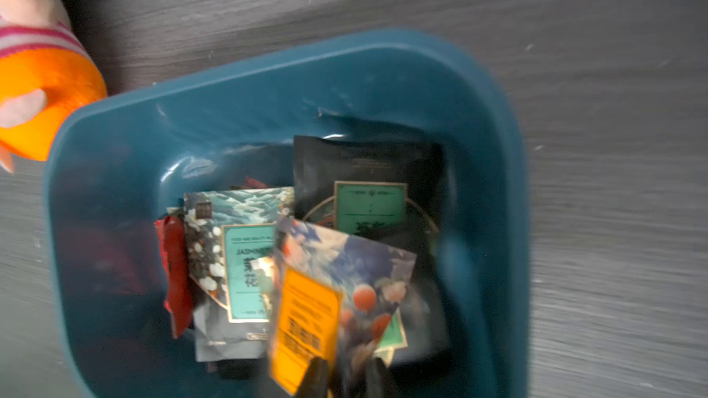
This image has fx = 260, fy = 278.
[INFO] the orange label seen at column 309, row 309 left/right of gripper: left
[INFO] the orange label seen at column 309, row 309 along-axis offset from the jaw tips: 1.4 cm
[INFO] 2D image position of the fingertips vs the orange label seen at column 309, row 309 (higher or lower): lower
